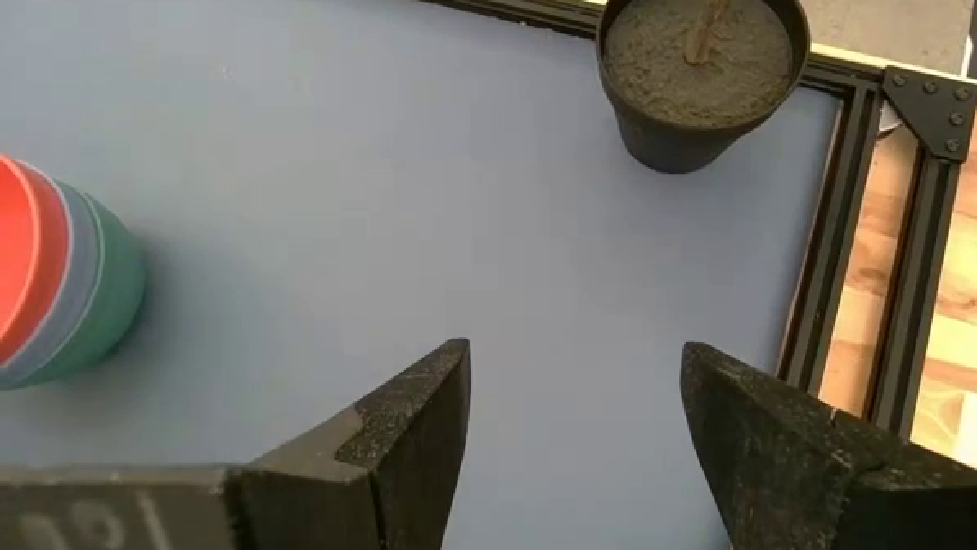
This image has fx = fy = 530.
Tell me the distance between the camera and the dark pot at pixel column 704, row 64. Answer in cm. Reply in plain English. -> Depth: 31.6cm.
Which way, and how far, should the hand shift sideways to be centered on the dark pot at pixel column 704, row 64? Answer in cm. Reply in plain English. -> Maybe 9.3cm to the right.
